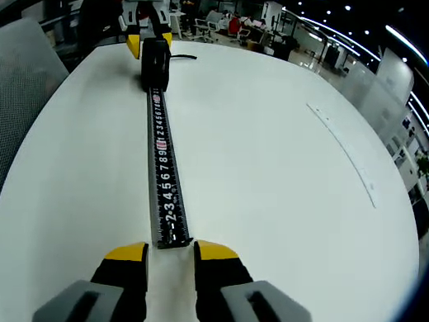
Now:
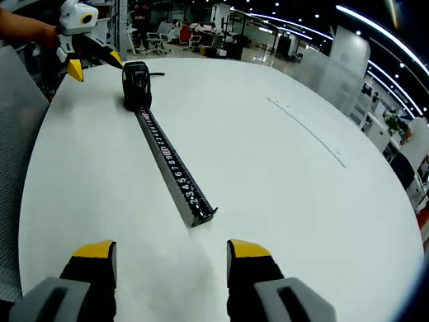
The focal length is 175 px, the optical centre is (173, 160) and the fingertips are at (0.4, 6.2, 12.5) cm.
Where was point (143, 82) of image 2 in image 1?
[159, 60]
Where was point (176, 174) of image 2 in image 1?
[163, 177]
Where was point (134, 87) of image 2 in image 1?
[149, 65]
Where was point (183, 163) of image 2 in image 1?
[176, 164]
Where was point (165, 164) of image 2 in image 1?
[153, 161]
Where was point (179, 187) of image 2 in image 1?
[159, 194]
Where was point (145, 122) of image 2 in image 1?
[152, 106]
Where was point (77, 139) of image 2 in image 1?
[81, 116]
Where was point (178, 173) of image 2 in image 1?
[165, 176]
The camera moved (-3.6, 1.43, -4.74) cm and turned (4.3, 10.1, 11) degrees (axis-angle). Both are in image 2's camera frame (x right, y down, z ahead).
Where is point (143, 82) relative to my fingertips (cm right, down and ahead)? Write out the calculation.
Same point in image 1: (159, 60)
Lens distortion: noticeable, but triangulation still works here
Without the rotation = (159, 60) rotated by (-4.3, -10.1, -11) degrees = (111, 81)
Disparity in x = 111 − 143 = -32 px
Pixels from centre = 111 − 173 = -62 px
Depth = (focal length × move right − pixels from centre × move ahead) / disparity = (175 × (-3.6) − (-62) × (-4.74)) / (-32) = (-630 − 293.88) / (-32) = -923.88 / (-32) = 28.9 cm
Right of the camera ≈ -5.4 cm
Down from the camera ≈ -14.0 cm
Offset = (right, down, depth) − fingertips = (-5.4, -14.0, 28.9) − (0.4, 6.2, 12.5) = (-5.8, -20.2, 16.4) cm
Between the fingers? no
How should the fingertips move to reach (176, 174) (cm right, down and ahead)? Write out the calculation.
Same point in image 1: (163, 177)
Lens distortion: small
Without the rotation = (163, 177) rotated by (-4.3, -10.1, -11) degrees = (136, 196)
Disparity in x = 136 − 176 = -40 px
Pixels from centre = 136 − 173 = -37 px
Depth = (focal length × move right − pixels from centre × move ahead) / disparity = (175 × (-3.6) − (-37) × (-4.74)) / (-40) = (-630 − 175.38) / (-40) = -805.38 / (-40) = 20.1 cm
Right of the camera ≈ 0.5 cm
Down from the camera ≈ 1.7 cm
Offset = (right, down, depth) − fingertips = (0.5, 1.7, 20.1) − (0.4, 6.2, 12.5) = (0.1, -4.5, 7.6) cm
Between the fingers? no
